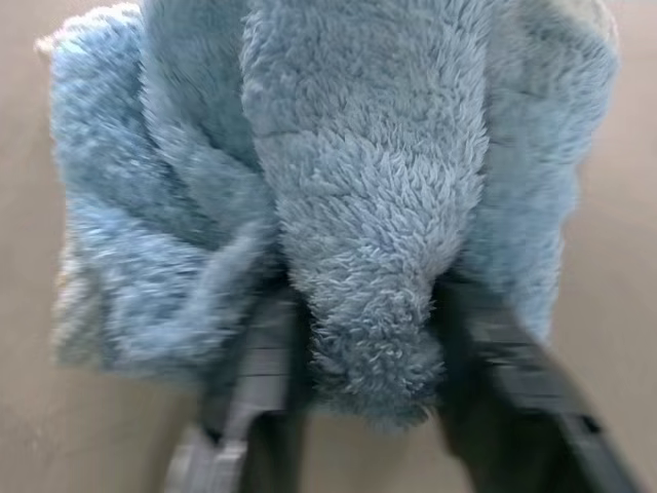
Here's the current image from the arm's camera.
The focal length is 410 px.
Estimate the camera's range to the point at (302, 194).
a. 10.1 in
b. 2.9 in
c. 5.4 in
b
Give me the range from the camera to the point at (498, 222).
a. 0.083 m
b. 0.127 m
a
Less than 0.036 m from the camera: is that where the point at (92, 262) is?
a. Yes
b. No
b
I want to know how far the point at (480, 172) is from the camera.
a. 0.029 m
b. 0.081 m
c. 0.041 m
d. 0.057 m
b
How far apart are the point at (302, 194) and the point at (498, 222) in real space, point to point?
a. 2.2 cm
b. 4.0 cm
b
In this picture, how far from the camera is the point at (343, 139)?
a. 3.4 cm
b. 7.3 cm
b
